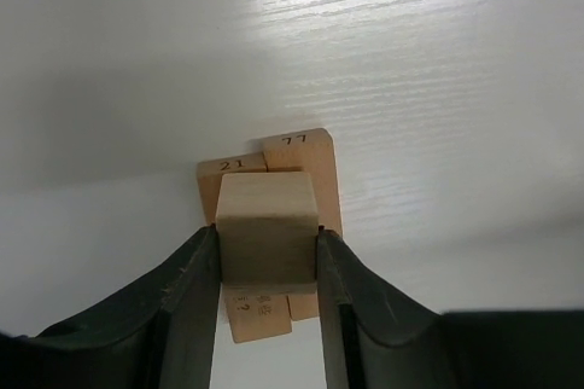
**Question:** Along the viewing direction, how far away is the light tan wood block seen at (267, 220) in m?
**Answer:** I'd estimate 0.136 meters.

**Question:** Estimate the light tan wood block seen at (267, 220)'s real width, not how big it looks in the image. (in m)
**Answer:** Around 0.029 meters across.

